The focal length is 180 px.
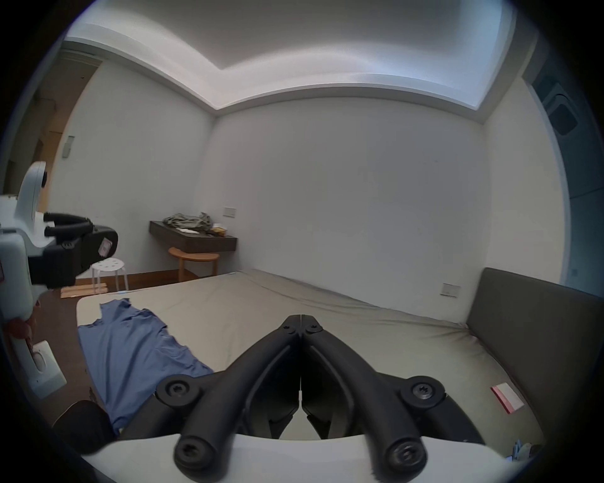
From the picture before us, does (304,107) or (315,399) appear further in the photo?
(304,107)

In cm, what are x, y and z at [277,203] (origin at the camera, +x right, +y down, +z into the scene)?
(-22.7, -35.8, 161.7)

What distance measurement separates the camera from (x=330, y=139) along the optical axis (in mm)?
1433

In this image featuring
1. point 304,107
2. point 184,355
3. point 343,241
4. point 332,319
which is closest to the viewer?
point 184,355

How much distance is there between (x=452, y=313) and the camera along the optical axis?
103.8cm

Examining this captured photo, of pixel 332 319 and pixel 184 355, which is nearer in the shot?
pixel 184 355

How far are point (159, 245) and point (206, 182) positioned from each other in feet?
3.272

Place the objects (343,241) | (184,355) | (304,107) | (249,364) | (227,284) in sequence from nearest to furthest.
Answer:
(249,364)
(184,355)
(227,284)
(343,241)
(304,107)

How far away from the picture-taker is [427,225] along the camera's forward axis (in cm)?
115.6

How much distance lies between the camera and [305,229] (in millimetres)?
1516

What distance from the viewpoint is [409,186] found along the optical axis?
3.952 ft

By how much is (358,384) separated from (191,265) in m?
2.445

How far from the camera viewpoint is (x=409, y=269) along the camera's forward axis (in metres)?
1.206

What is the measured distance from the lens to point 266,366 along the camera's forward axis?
0.063 m

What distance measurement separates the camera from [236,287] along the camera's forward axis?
1141 mm

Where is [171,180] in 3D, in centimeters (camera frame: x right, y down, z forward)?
(-159.8, -74.9, 171.8)

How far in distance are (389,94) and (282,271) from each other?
1953mm

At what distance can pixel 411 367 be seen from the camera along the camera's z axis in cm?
55.4

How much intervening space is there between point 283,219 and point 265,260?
1.406 feet

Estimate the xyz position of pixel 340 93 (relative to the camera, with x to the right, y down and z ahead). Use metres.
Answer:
(0.375, -1.456, 1.335)

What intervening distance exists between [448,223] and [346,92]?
1499 mm

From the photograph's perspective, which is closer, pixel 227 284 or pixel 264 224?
pixel 227 284

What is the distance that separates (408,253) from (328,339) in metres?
1.386
